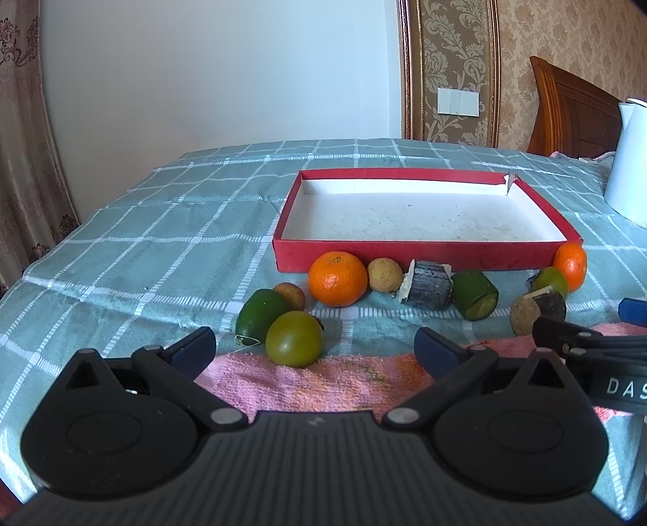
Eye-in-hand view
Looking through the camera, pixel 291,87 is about 839 millimetres away.
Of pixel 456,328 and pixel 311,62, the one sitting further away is pixel 311,62.
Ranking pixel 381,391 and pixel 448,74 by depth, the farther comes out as pixel 448,74.
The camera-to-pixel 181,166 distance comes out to 620 millimetres.
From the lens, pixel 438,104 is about 835 millimetres away.
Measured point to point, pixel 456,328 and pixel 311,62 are 899 millimetres apart.
